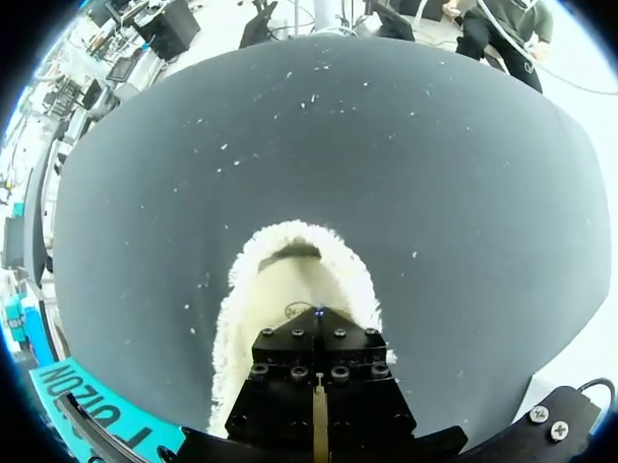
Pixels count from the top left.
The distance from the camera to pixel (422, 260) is 5 in.
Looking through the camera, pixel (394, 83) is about 5 in away.
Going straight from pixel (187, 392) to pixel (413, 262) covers 9 in.
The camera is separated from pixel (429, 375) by 4 in.
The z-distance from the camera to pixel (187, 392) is 5 in.
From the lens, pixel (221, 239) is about 5 in away.
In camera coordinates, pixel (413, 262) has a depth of 5 in.
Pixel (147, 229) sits 6 in from the camera.
